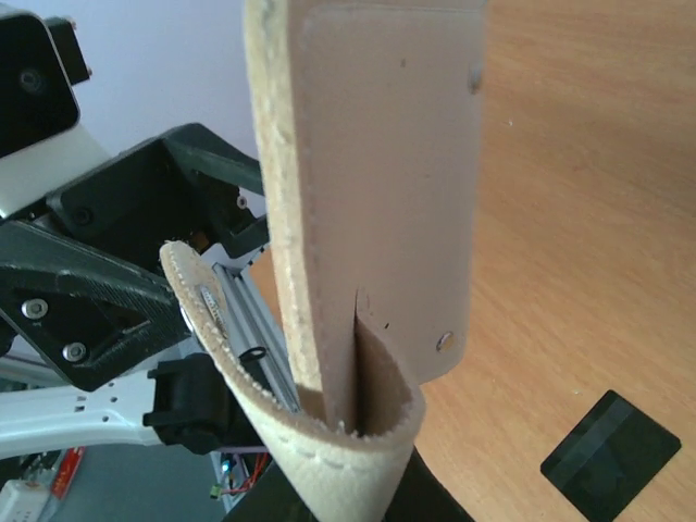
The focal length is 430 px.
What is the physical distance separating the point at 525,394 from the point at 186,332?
33.1cm

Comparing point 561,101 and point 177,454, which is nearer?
point 561,101

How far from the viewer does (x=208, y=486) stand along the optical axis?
0.531 metres

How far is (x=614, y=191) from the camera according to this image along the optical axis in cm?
40.0

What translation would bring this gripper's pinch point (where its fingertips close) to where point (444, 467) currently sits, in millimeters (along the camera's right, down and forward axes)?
(89, 154, 287)

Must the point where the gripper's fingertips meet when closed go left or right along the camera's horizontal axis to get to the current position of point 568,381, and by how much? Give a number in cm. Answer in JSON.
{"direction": "right", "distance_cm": 18.6}

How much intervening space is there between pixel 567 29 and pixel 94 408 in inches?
26.57

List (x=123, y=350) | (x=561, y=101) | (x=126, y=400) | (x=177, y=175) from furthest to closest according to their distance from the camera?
(x=561, y=101), (x=126, y=400), (x=177, y=175), (x=123, y=350)

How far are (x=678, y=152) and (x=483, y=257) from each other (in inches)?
7.64

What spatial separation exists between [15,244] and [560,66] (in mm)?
560

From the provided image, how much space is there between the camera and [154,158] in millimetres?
189

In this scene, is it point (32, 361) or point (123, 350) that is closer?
point (123, 350)

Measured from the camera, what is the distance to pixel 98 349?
0.156 m

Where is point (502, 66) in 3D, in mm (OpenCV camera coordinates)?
(207, -251, 557)

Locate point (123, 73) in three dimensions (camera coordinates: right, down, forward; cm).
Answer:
(-27.5, -22.9, 52.6)

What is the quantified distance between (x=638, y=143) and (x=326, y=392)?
460mm

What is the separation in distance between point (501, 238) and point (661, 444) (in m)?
0.221

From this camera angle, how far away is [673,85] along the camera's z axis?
0.411m

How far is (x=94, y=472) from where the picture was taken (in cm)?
68.8

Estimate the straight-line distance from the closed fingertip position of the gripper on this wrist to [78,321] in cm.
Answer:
11.4

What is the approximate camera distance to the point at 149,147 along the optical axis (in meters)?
0.186

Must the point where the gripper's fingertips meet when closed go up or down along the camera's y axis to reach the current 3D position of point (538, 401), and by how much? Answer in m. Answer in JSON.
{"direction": "down", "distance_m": 0.088}

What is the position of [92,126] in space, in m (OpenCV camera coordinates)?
(-0.321, -0.167, 0.540)

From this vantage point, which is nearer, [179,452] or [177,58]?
[177,58]

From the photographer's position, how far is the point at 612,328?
0.352 metres

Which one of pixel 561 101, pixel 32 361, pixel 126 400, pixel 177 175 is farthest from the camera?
pixel 32 361

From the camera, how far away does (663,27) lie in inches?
17.51
